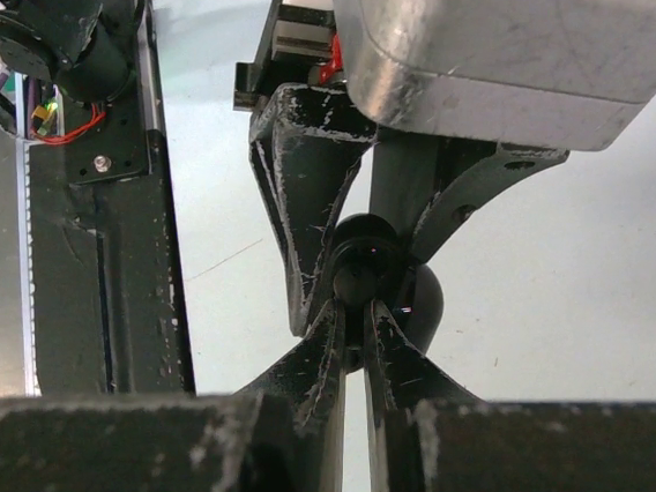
In this picture, how far from the camera is the spot at x=185, y=241 in millimetres?
=> around 434mm
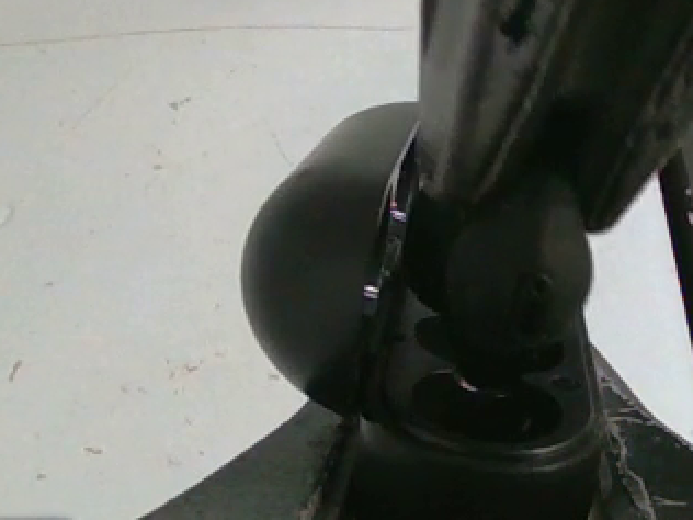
In this picture, how far from the camera is the spot at x=141, y=97 in millimetres?
=> around 362mm
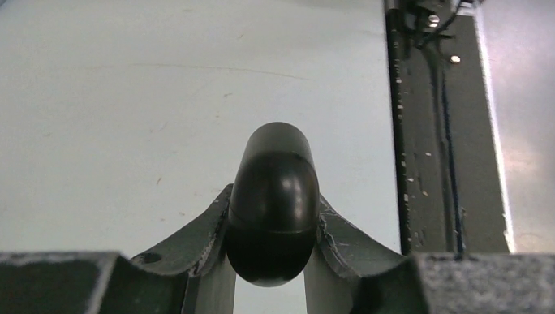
In this picture, how far from the camera is the spot at x=307, y=44 in millimetres?
=> around 393mm
